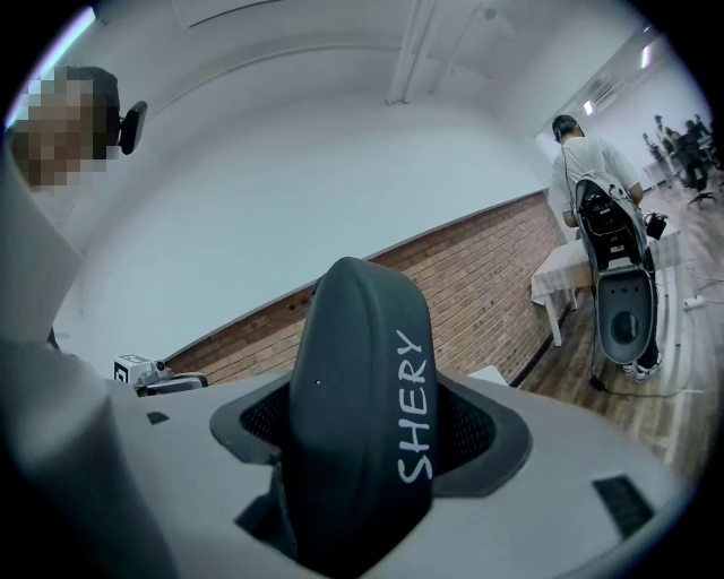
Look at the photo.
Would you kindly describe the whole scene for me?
This is a wide-angle, tilted view of an indoor room with pale walls, a brick-patterned lower section and a wood-look floor. A dark, lettered object on a light grey surface fills the foreground, with a person whose face is pixelated at the upper left. On the right, someone stands at a table wearing a large device on their back, and more people are visible farther away.
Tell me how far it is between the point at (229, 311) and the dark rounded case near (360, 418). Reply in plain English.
Roughly 95.8cm in a straight line.
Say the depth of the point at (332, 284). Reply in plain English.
The point at (332, 284) sits about 9.7cm away.
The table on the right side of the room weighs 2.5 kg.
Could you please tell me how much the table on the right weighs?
It weighs 2.5 kg.
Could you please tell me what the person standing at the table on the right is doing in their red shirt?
The shirt is actually white, and the person is standing at the table with their back to the camera.
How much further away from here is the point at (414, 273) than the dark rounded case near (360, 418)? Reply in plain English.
By about 98.3cm.
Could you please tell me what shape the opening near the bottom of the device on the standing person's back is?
It looks round.
